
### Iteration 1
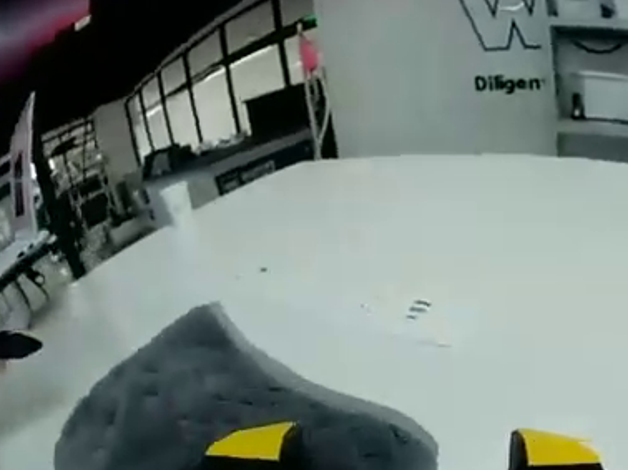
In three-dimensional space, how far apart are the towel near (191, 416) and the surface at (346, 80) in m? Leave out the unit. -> 2.87
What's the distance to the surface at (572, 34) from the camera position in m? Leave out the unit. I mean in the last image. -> 1.50

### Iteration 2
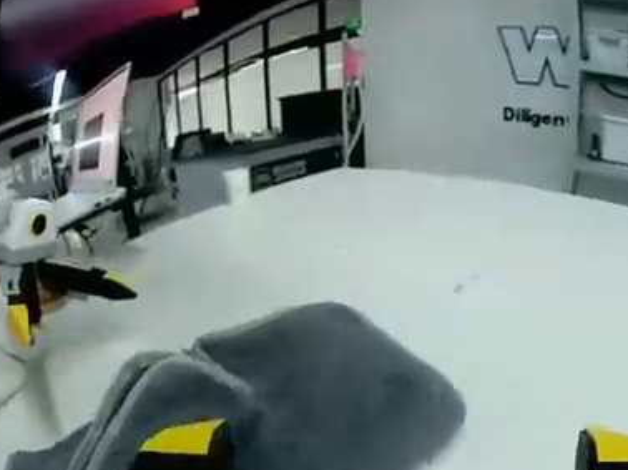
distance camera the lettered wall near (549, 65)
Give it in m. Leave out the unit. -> 1.83
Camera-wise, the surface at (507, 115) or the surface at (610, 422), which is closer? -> surface at (610, 422)
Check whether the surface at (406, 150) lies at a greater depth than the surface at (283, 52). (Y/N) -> N

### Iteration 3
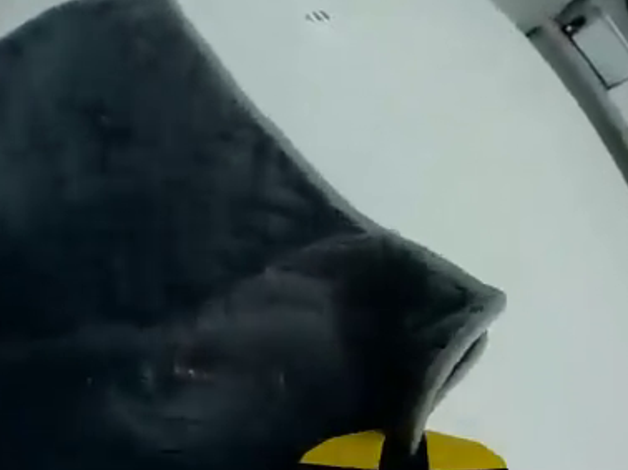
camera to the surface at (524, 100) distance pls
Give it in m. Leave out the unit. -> 0.40
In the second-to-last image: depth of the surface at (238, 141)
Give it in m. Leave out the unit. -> 3.11
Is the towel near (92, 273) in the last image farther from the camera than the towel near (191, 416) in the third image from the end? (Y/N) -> N

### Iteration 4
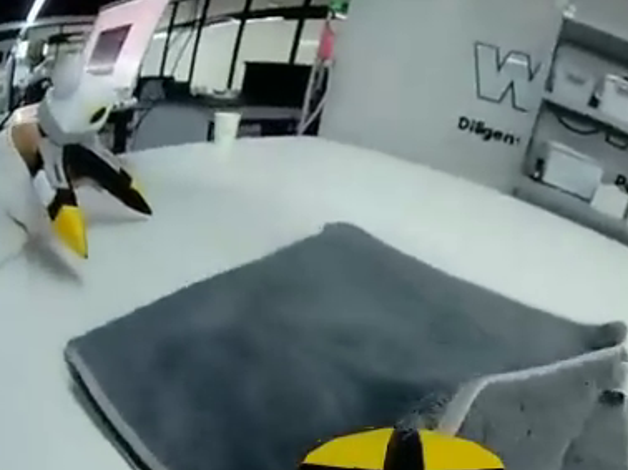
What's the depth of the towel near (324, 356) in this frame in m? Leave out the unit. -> 0.22
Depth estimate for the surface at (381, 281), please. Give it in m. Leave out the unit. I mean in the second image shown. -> 0.41
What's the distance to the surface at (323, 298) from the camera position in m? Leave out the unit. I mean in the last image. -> 0.28

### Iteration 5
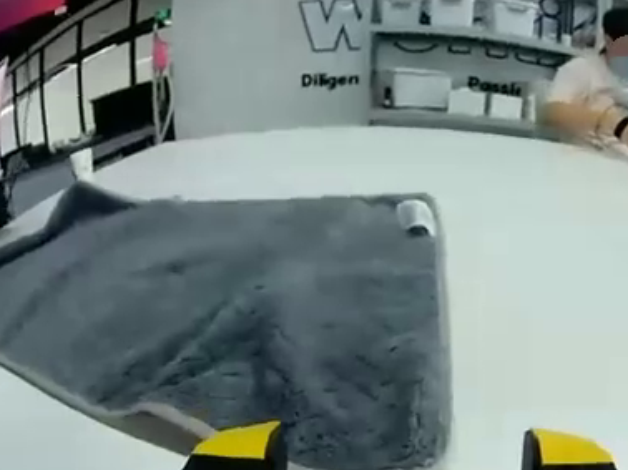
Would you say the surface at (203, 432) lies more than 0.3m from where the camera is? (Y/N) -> N
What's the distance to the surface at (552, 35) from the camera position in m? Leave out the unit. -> 1.99
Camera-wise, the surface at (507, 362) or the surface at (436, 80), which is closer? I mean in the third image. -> surface at (507, 362)

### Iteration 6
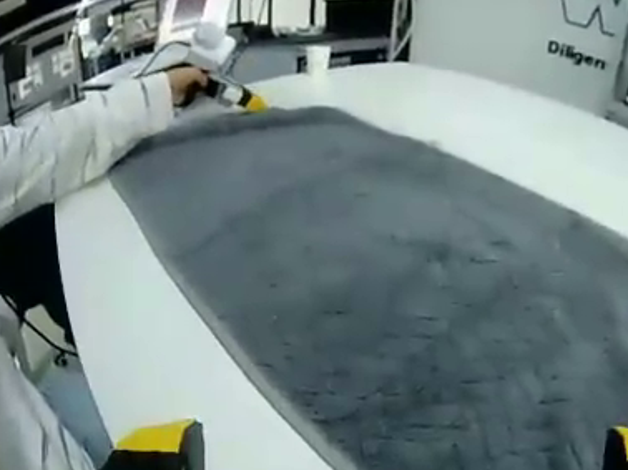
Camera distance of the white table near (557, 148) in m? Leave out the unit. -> 0.46
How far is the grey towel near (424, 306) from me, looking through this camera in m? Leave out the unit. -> 0.21
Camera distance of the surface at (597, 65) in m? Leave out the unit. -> 1.68
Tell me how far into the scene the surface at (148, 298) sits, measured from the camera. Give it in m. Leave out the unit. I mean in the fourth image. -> 0.27
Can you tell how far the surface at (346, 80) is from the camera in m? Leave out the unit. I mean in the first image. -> 2.67
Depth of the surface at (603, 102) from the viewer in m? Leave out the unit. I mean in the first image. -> 1.31
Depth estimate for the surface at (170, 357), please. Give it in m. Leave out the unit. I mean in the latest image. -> 0.19
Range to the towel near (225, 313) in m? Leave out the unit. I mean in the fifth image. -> 0.23
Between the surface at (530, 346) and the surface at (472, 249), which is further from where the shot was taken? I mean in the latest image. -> surface at (472, 249)
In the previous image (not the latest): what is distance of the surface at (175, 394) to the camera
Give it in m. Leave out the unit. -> 0.17
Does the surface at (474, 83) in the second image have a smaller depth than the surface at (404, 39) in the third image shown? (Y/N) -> N
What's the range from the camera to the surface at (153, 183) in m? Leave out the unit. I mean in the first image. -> 2.68
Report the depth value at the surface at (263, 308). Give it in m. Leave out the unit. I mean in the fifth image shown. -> 0.24
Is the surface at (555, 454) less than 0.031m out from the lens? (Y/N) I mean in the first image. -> N
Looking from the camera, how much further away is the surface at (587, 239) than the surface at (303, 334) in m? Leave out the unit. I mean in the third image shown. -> 0.19
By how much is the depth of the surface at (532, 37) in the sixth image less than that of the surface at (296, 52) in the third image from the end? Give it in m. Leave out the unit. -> 1.74
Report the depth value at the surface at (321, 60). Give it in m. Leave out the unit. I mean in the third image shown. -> 0.24
